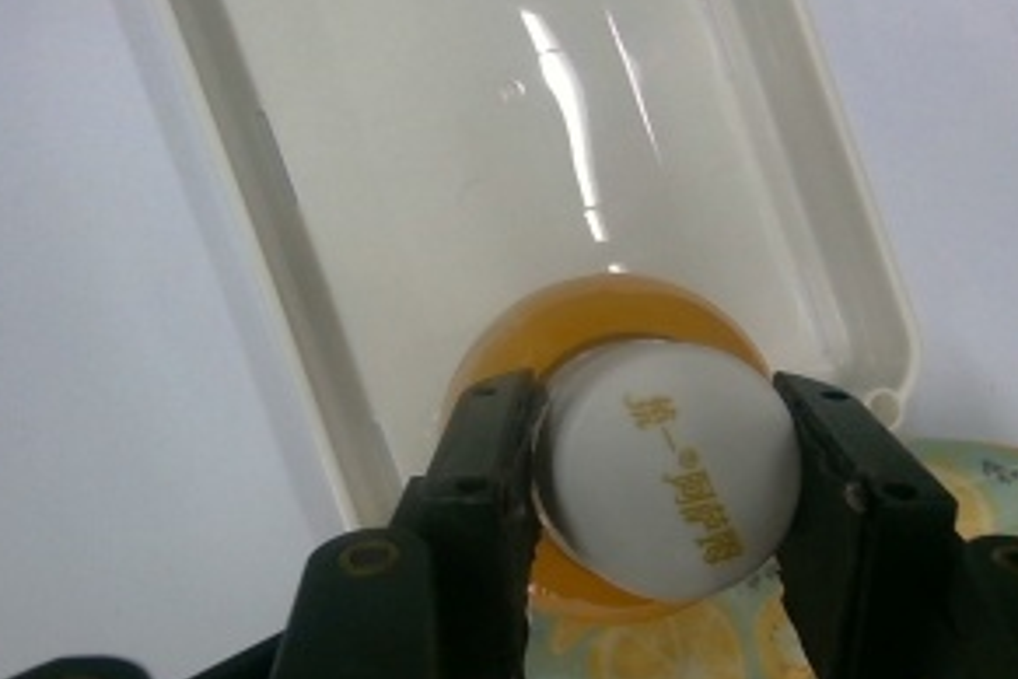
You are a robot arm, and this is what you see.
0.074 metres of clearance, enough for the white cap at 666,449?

Yes

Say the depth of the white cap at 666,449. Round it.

Somewhere near 9 centimetres.

